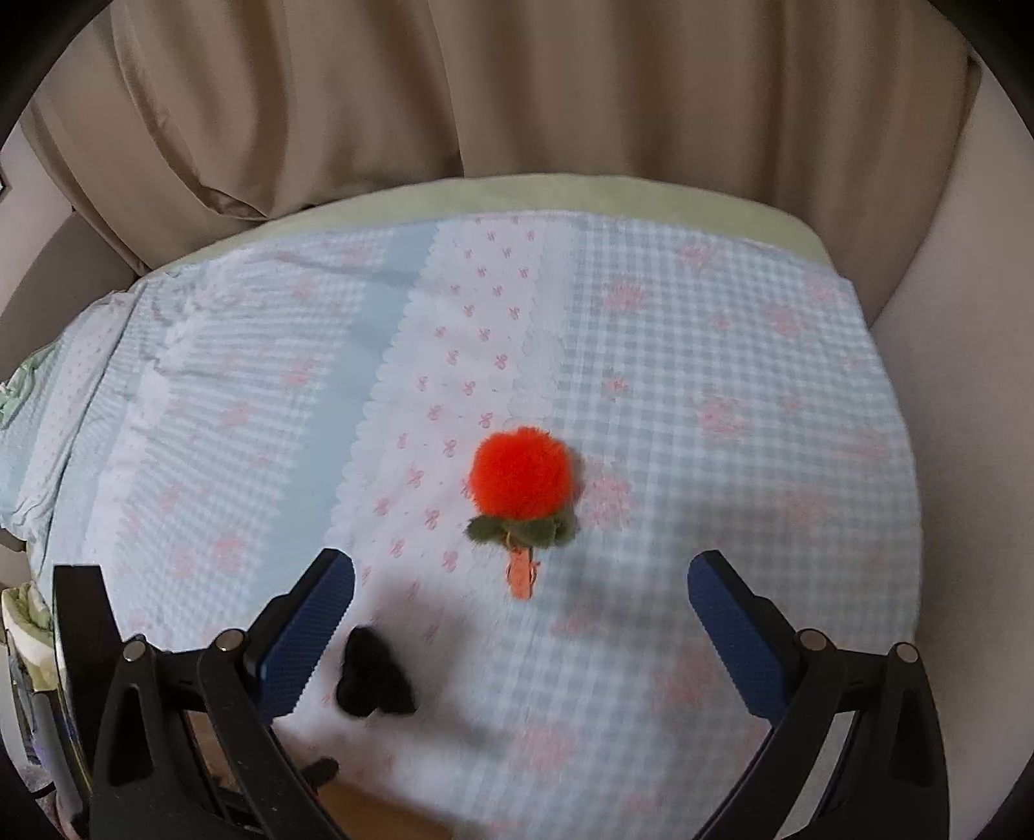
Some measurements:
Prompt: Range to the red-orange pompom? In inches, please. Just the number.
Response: 9.9

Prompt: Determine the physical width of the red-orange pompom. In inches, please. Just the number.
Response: 2.7

